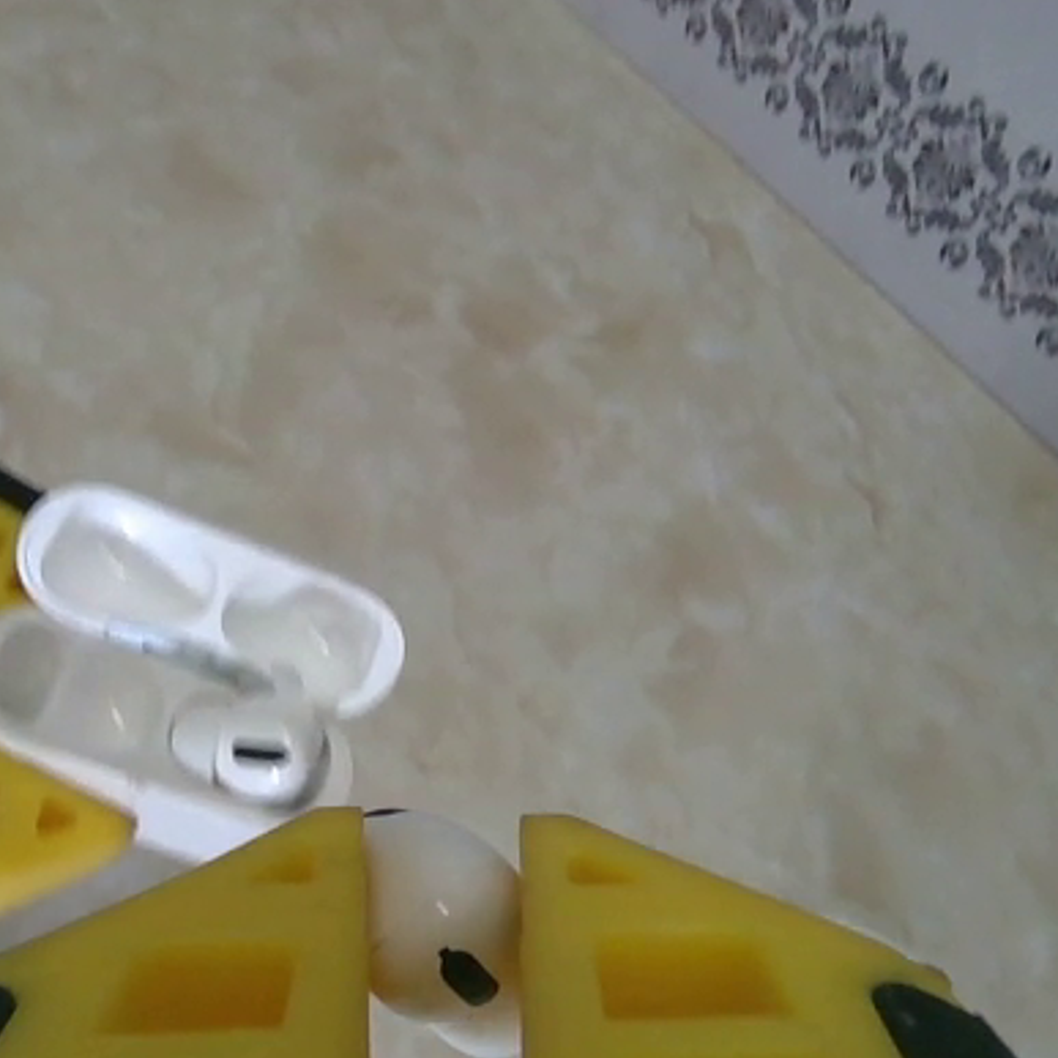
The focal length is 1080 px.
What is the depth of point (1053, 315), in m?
0.49
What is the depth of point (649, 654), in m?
0.40
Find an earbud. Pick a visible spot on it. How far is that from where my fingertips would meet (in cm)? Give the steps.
Where the fingertips would meet: pixel (434, 874), depth ≈ 9.3 cm
Earbud: pixel (258, 750), depth ≈ 15.3 cm
Forward = object depth - fingertip depth = 15.3 - 9.3 = 6.0 cm
Right of the fingertips ≈ -2.5 cm
Down from the fingertips ≈ 0.5 cm
Straight-line distance = √(forward² + right² + down²) = √(6.0² + (-2.5)² + 0.5²) = 6.5 cm
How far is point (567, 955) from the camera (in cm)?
6.8
